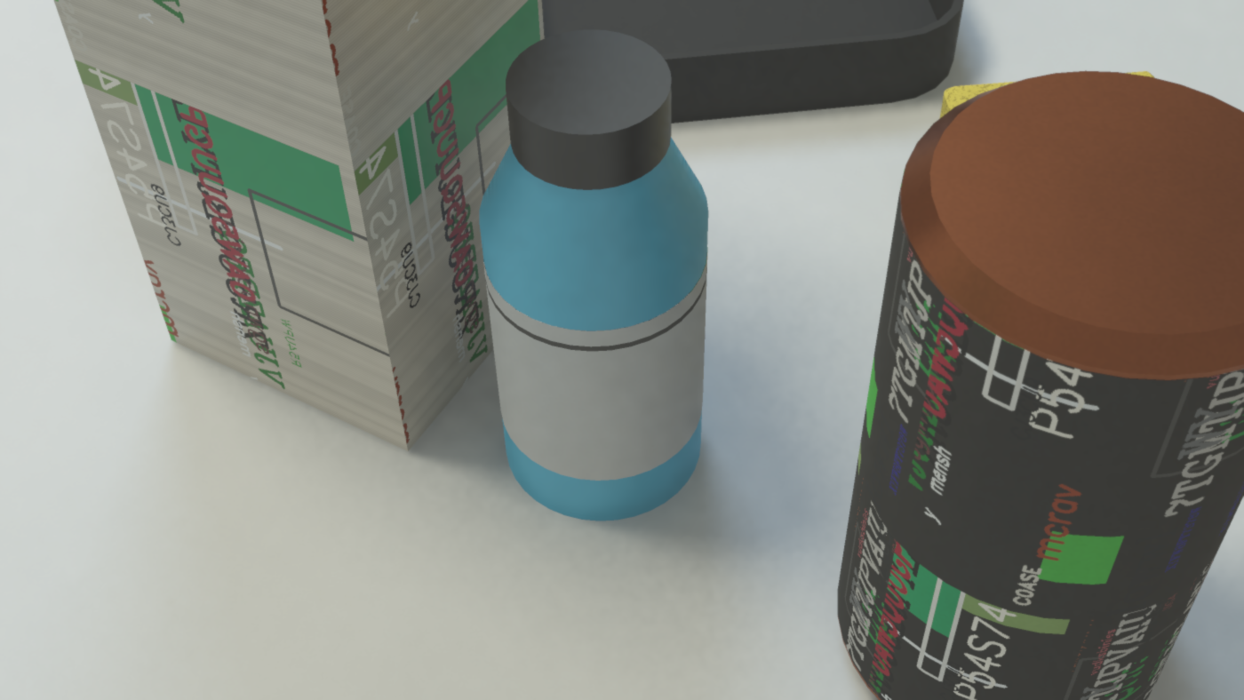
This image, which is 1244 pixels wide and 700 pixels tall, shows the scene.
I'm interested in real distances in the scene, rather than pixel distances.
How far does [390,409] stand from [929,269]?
15.6 centimetres

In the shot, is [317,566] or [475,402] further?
[475,402]

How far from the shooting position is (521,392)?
0.323 meters

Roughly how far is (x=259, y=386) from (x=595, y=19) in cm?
15.9

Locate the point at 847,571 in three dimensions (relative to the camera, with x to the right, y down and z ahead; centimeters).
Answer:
(4.4, 4.4, 30.8)

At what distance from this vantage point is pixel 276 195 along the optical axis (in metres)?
0.314

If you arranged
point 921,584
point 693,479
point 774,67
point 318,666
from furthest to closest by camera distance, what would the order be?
point 774,67 > point 693,479 > point 318,666 > point 921,584

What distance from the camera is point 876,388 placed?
0.875 ft

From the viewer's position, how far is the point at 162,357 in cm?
38.0

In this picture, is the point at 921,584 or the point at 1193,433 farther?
the point at 921,584

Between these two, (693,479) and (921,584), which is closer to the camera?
(921,584)

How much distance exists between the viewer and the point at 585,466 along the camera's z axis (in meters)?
0.331

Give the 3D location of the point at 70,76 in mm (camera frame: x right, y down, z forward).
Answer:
(-160, -79, 454)

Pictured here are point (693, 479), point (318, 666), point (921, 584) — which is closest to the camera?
point (921, 584)

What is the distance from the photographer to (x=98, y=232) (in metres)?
0.410

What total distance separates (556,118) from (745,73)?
0.525 feet

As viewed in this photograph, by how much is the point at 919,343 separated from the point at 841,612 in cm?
9.5

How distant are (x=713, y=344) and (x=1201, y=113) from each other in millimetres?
154

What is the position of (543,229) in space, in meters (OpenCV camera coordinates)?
(-0.014, -0.022, 0.289)

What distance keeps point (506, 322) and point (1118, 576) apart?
4.92 inches

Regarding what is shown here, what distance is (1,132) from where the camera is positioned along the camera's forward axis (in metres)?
0.437

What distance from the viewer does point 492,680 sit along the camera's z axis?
32.0 centimetres

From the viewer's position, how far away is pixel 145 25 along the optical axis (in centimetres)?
29.8
